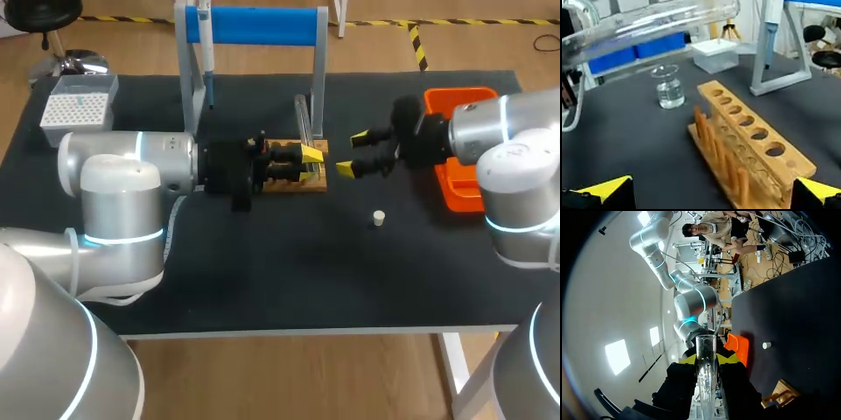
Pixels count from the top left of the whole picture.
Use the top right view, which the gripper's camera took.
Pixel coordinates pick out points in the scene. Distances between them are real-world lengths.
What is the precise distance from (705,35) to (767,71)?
173.6 centimetres

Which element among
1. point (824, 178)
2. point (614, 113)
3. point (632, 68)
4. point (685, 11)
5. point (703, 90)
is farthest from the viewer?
point (632, 68)

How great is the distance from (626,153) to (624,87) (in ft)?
1.128

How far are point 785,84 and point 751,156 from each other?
255 millimetres

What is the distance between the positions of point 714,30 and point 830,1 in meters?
1.642

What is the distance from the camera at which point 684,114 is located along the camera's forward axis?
1.534 ft

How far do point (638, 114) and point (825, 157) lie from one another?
15.70 inches

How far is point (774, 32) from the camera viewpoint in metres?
0.373

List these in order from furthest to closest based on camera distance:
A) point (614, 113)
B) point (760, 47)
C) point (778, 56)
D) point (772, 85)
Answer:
point (778, 56), point (614, 113), point (772, 85), point (760, 47)

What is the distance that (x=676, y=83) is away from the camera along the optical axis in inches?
19.04

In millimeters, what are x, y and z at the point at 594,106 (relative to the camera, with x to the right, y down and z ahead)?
(-308, 8, 588)

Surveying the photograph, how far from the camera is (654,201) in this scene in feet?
0.918

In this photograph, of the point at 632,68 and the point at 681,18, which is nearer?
the point at 681,18

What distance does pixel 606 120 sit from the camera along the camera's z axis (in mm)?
506

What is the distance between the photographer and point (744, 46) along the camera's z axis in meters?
0.773

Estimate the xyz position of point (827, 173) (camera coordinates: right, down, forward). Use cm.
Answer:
(17.0, 9.5, 25.8)

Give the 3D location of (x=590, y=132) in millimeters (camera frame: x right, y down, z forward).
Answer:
(-260, 65, 471)

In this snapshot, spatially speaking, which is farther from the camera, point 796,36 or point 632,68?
point 632,68

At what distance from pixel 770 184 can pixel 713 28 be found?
67.84 inches

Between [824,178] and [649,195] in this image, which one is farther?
[649,195]

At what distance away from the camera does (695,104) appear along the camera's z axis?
497mm

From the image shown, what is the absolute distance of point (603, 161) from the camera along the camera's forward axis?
0.370 meters

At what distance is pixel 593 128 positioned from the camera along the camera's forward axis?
484 millimetres
